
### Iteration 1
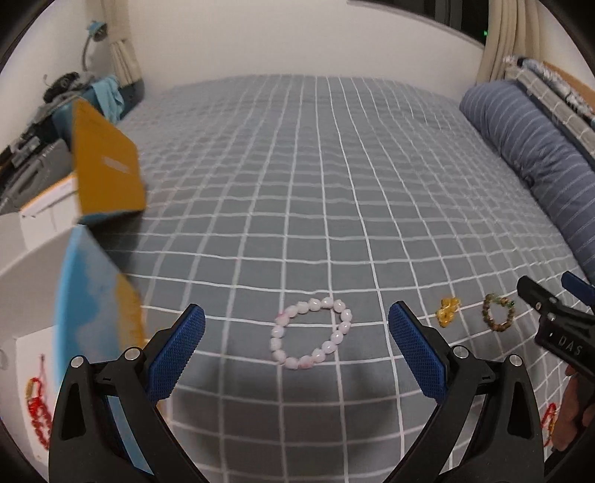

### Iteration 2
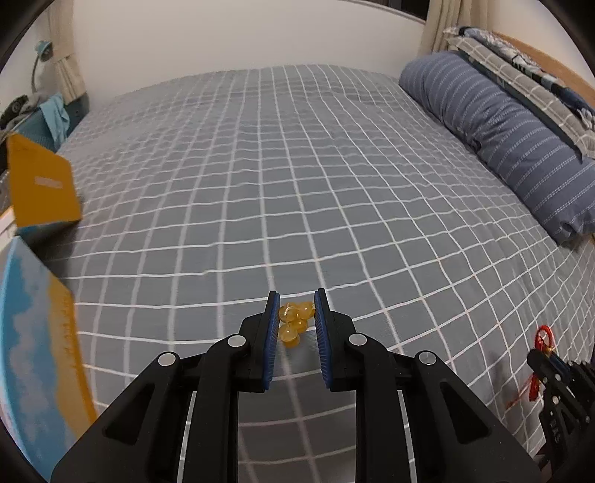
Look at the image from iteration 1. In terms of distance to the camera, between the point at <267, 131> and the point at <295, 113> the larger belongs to the point at <295, 113>.
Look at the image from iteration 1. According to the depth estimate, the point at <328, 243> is 265 mm from the camera.
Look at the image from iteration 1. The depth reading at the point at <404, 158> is 434 mm.
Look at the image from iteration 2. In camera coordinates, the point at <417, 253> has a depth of 240 mm.
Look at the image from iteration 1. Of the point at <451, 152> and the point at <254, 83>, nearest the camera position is the point at <451, 152>.
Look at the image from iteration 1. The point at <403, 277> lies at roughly 230 mm from the camera.
